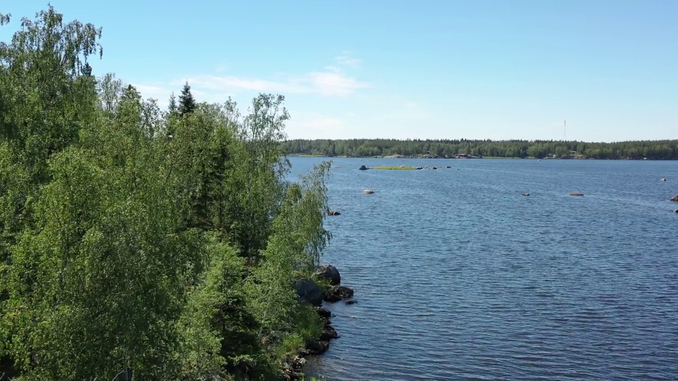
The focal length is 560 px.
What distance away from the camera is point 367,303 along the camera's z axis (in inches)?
1923

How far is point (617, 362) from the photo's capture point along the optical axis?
36219 millimetres

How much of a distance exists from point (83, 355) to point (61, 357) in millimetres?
737

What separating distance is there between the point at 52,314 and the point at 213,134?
25.3m

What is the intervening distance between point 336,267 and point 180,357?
38670 millimetres

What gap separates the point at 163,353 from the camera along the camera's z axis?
20.0m

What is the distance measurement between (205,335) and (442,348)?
64.2 ft

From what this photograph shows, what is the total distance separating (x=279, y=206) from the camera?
4631 centimetres

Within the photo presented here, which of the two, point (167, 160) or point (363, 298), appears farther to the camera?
point (363, 298)

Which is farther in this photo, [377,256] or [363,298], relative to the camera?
[377,256]

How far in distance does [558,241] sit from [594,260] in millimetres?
11411

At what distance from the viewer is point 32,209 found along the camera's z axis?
2402 centimetres

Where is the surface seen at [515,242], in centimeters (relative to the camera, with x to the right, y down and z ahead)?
(2320, 685, 7319)

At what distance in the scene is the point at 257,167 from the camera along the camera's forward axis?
4656 centimetres

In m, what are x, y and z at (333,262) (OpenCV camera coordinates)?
(-0.56, 8.07, 62.19)

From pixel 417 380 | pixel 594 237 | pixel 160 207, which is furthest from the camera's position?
pixel 594 237

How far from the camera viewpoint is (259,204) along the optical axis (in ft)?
145

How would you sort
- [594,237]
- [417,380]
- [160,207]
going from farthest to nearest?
[594,237]
[417,380]
[160,207]

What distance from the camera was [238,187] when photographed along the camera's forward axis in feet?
146

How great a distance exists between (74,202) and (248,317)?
50.2 feet

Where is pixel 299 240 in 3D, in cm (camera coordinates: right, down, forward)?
(-269, 337, 3750)

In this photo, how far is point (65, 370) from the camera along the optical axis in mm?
18328

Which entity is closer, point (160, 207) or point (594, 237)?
point (160, 207)
